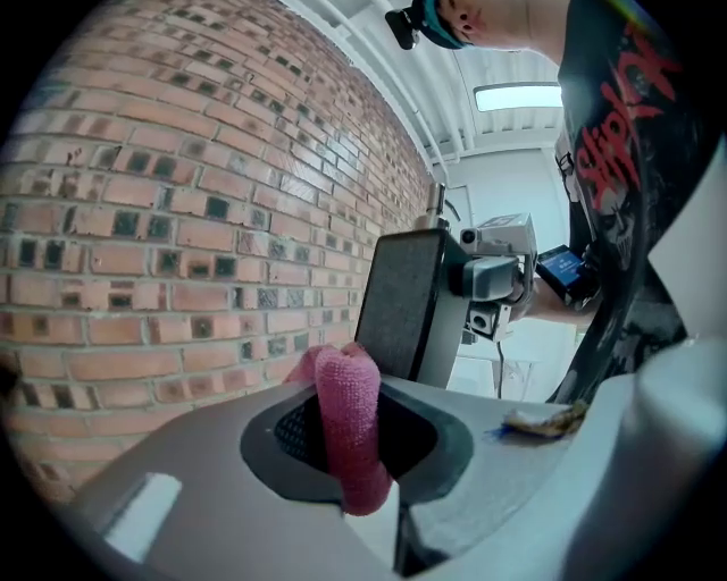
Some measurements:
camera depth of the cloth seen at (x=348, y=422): 67 millimeters
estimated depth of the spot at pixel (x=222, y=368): 281 millimeters
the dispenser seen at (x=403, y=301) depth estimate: 100 millimeters
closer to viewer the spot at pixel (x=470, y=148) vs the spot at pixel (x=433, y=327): the spot at pixel (x=433, y=327)
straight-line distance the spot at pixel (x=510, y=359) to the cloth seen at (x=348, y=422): 1891 millimeters
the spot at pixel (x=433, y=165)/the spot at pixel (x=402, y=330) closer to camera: the spot at pixel (x=402, y=330)
